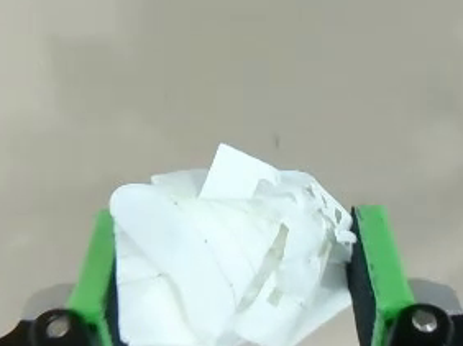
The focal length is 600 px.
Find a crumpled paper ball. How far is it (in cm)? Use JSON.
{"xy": [230, 269], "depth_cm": 12.9}
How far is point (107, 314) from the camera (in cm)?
10.5
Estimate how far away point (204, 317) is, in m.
0.127
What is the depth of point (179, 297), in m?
0.128
